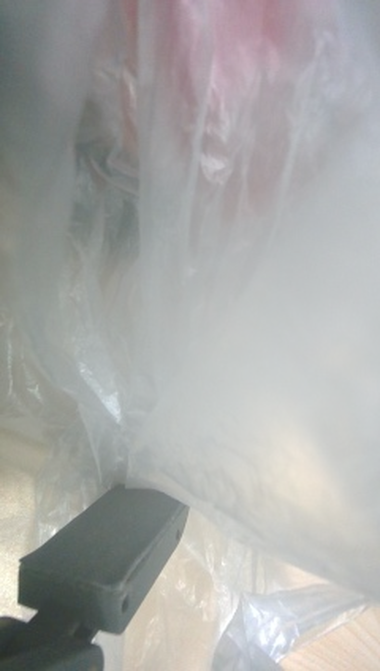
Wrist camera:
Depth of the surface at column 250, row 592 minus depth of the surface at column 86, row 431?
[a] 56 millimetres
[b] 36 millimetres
[b]
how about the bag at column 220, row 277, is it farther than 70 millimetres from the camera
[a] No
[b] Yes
[b]
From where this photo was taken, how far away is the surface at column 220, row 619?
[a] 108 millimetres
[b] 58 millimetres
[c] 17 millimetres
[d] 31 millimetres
[a]
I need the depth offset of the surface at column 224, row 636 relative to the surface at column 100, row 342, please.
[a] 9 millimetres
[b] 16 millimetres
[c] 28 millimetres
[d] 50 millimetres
[c]
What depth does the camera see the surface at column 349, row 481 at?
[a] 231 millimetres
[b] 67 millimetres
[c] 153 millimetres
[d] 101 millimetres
[c]
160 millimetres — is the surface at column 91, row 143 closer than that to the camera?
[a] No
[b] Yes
[b]
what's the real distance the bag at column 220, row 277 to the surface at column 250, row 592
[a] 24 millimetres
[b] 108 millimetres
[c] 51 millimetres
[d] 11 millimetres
[b]
